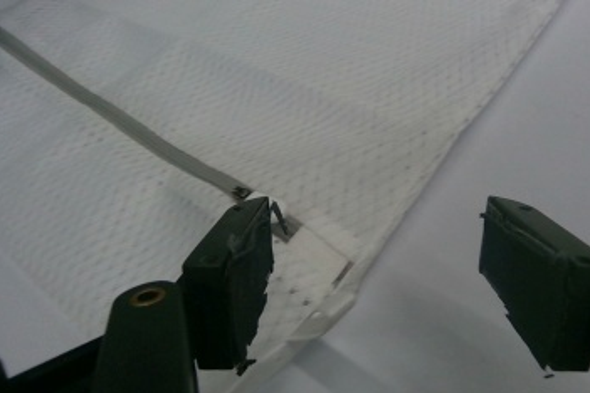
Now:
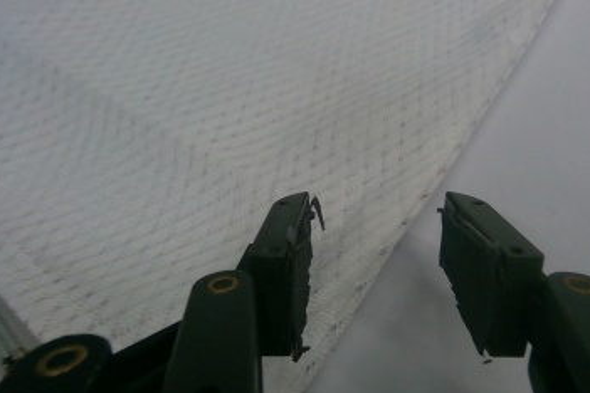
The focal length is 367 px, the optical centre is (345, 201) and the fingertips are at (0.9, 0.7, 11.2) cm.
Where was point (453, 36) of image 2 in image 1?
[494, 17]
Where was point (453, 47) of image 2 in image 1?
[493, 23]
